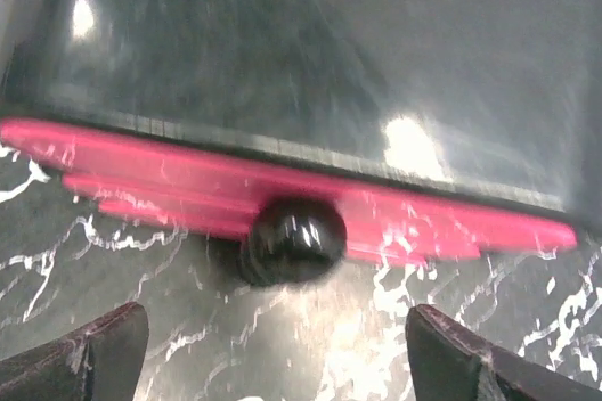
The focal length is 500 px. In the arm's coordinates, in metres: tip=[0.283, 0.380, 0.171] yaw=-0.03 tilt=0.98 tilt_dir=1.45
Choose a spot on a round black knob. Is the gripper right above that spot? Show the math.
Round black knob: at (294, 238)
Spot straight below the gripper: (249, 310)
Gap right in the picture ≈ 0.005 m
Gap up in the picture ≈ 0.022 m
Picture right, in the arm's axes = (cos(yaw), sin(yaw)) = (cos(-0.03), sin(-0.03)) = (1.000, -0.030)
Picture up, in the arm's axes = (-sin(yaw), cos(yaw)) = (0.030, 1.000)
Move = gap right × picture right + gap up × picture up = 0.005 × (1.000, -0.030) + 0.022 × (0.030, 1.000) = (0.006, 0.022) m
Target = tip + move = (0.283, 0.380) + (0.006, 0.022) = (0.289, 0.402) m
Distance to move = √(0.006² + 0.022²) = 0.023 m
Lined up (within 0.02 m)? 0.023 ≥ 0.02, so no
